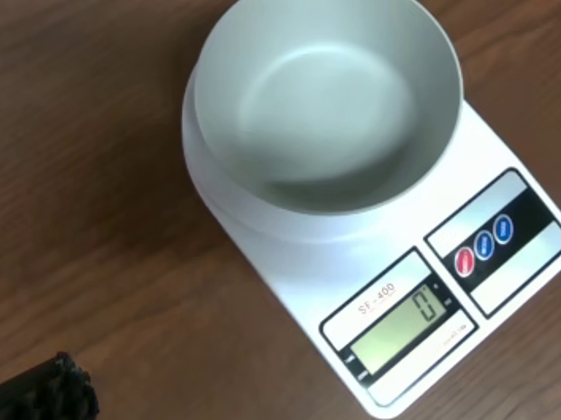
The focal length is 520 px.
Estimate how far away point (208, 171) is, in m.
0.239
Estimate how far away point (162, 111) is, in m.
0.312
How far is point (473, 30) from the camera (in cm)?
33.4
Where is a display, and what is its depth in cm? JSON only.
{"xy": [419, 309], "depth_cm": 27.1}
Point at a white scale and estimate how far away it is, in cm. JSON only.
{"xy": [401, 278], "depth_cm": 27.3}
